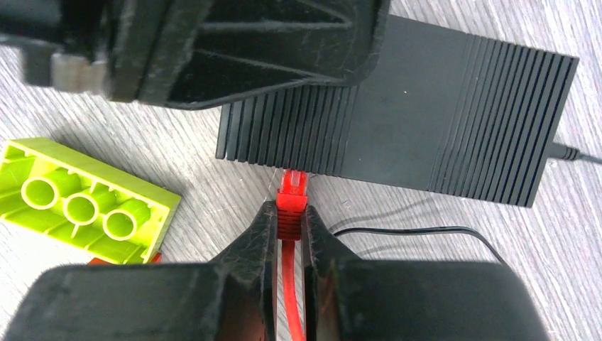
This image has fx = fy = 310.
What depth does the camera see the lime green brick seen at [85, 202] at?
a: 12.8 centimeters b: 72.5 centimeters c: 40.7 centimeters d: 22.8 centimeters
a
Is the tool tip left of the switch seen at [426, 106]?
a: Yes b: No
a
How far must the fingertips go to be at the red plug seen at [292, 195]?
a: 1.0 centimeters b: 2.0 centimeters
b
L/R offset to the lime green brick seen at [85, 202] from the tips?
a: left: 8.6 centimeters b: right: 8.6 centimeters
a
